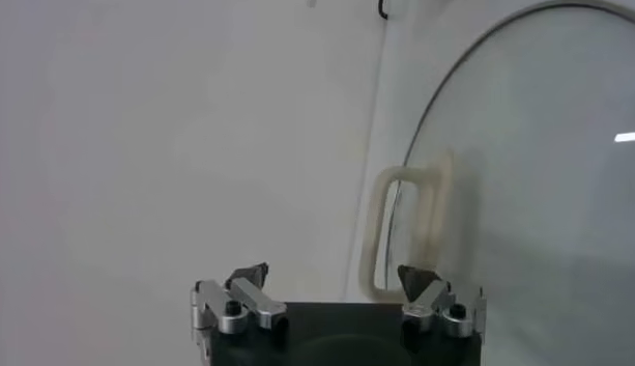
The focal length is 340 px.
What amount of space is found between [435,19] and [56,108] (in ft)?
1.729

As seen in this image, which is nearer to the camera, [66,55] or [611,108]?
[611,108]

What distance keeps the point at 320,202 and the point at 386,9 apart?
320mm

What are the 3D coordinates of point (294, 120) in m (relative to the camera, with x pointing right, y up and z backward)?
(-0.035, 0.096, -0.529)

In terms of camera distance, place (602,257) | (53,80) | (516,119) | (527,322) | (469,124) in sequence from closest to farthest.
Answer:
(602,257) < (527,322) < (516,119) < (469,124) < (53,80)

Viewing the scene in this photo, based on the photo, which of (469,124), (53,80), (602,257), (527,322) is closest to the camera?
(602,257)

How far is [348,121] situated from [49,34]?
0.451 m

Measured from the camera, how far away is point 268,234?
528 mm

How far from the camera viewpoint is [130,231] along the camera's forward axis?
512mm

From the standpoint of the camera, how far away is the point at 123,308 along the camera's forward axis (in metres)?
0.513

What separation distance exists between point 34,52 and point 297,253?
47.9cm

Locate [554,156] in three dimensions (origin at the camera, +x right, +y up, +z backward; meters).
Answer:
(0.120, 0.014, -0.170)

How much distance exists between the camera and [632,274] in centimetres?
12.7

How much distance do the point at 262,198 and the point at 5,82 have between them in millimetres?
396

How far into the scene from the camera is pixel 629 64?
0.457 feet

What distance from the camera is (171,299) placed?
518 millimetres

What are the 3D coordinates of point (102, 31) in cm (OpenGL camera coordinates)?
(-31.7, 22.2, -50.4)

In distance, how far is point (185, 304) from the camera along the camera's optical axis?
0.519m

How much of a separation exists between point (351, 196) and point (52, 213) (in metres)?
0.446

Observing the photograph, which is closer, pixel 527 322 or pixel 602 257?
pixel 602 257

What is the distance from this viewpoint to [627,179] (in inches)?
5.24

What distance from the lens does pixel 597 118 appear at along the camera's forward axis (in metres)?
0.149

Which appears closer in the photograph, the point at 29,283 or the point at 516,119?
the point at 516,119
